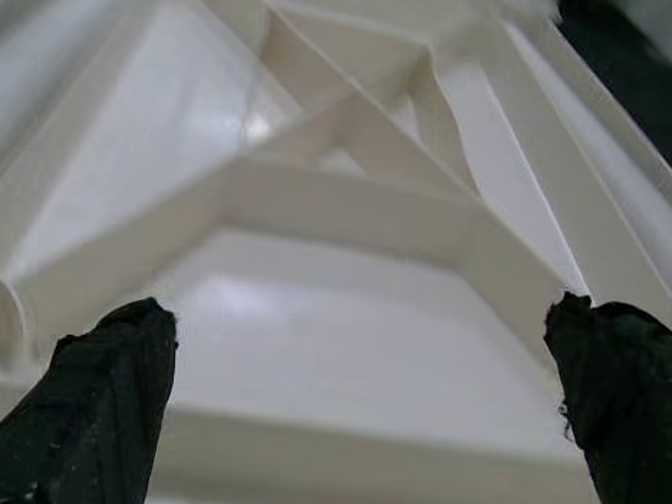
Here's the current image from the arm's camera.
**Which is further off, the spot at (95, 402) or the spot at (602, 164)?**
the spot at (602, 164)

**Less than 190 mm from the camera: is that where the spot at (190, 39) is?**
no

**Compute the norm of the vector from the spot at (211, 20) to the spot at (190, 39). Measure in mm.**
~34 mm

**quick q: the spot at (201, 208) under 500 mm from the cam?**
yes

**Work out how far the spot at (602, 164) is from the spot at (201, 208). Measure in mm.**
~208 mm

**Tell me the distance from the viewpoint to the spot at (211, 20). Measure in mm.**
~347 mm

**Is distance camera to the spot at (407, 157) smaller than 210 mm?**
no

